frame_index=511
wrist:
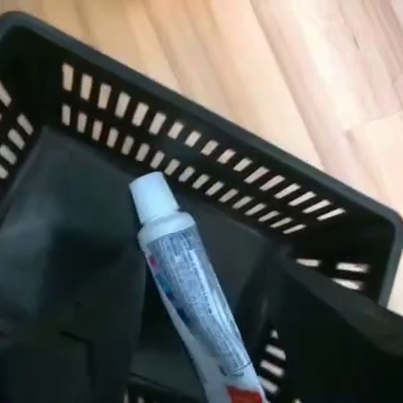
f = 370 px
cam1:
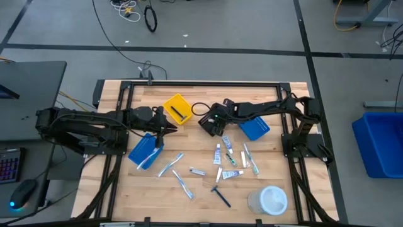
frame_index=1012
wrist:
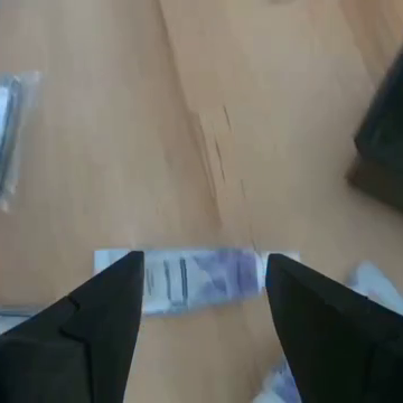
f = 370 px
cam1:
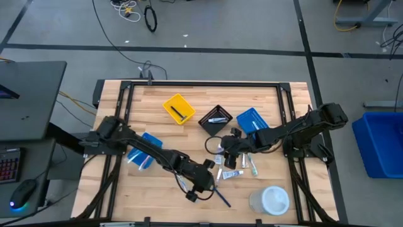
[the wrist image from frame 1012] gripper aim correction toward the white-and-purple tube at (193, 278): Left 0.1 inches / down 1.6 inches
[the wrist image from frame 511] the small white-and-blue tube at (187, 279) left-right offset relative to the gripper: Left 0.3 inches
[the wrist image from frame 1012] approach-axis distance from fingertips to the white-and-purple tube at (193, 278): 2.2 inches
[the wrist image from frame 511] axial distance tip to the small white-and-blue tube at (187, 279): 0.9 inches
